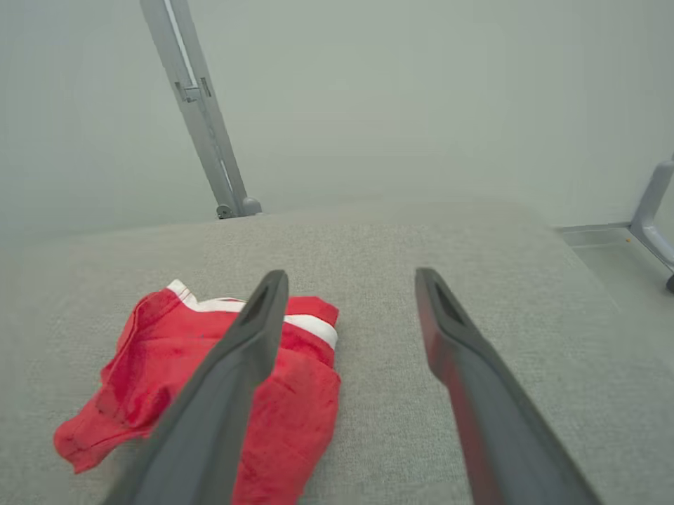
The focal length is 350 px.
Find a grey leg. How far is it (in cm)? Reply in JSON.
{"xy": [642, 226], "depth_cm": 84.3}
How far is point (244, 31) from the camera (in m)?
0.577
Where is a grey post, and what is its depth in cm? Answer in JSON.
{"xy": [168, 18], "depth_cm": 55.2}
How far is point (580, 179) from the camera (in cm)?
78.0
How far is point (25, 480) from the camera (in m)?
0.226
